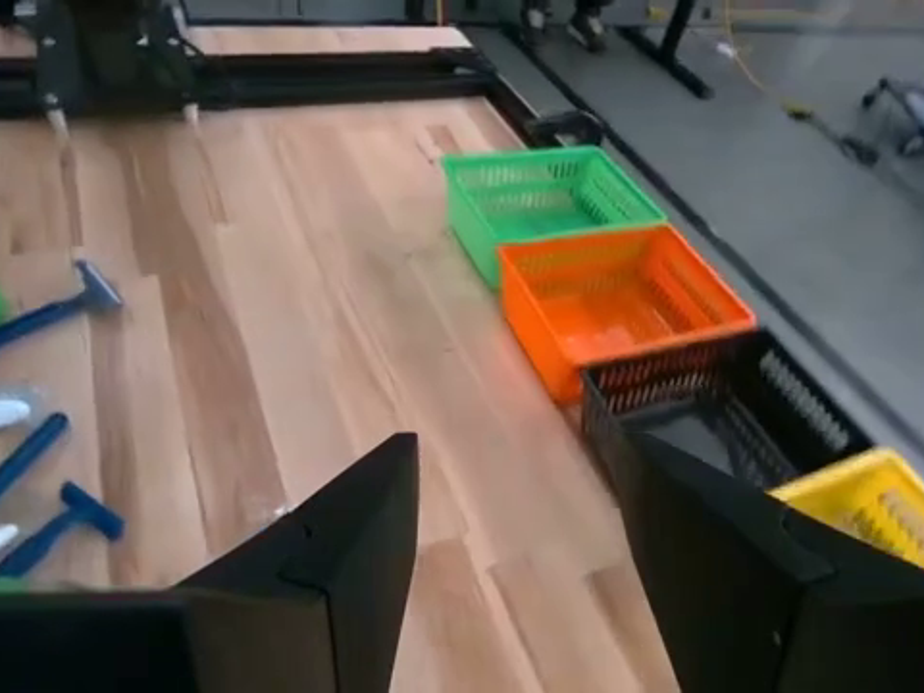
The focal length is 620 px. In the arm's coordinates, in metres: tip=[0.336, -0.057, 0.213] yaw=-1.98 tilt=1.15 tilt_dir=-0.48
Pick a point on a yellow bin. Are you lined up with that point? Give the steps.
Yellow bin: pixel (865, 493)
Spot straight below the gripper: below the image
Error right in the image ≈ 0.254 m
Error up in the image ≈ 0.132 m
Image right, in the arm's axes = (cos(yaw), sin(yaw)) = (cos(-1.98), sin(-1.98)) = (-0.398, -0.917)
Image up, in the arm's axes = (-sin(yaw), cos(yaw)) = (0.917, -0.398)
Move = error right * image right + error up * image up = 0.254 * (-0.398, -0.917) + 0.132 * (0.917, -0.398) = (0.020, -0.285) m
Target = tip + move = (0.336, -0.057) + (0.020, -0.285) = (0.356, -0.342) m
Length of the move = sqrt(0.020^2 + (-0.285)^2) = 0.286 m
Lined up (within 0.02 m)? 0.286 >= 0.02, so no
